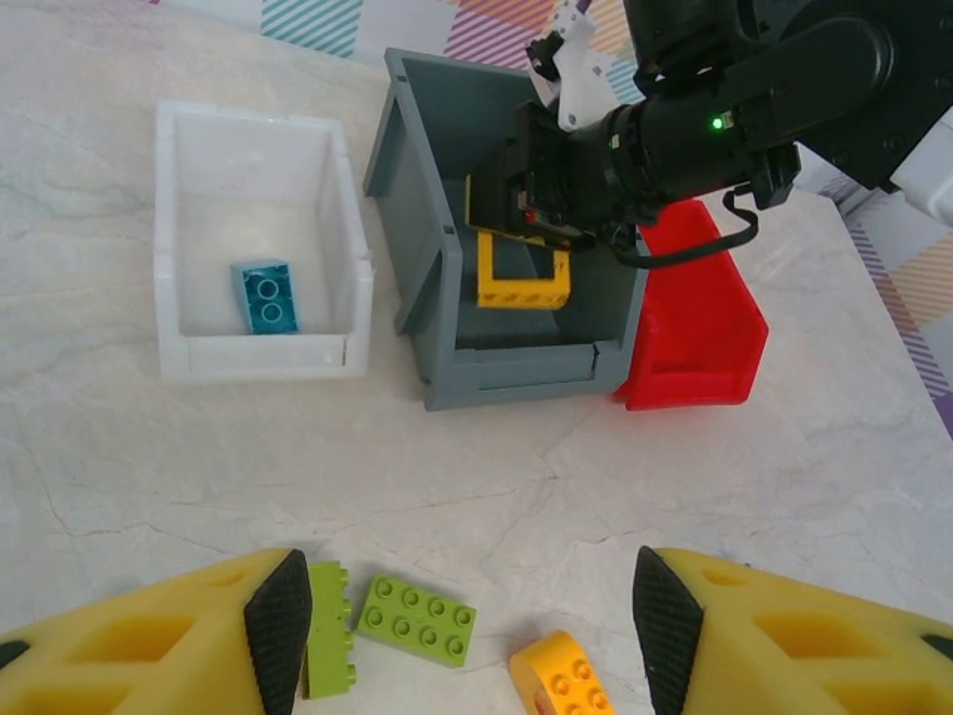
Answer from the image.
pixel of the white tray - (x=261, y=355)
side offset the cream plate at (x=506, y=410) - not found
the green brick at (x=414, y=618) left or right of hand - left
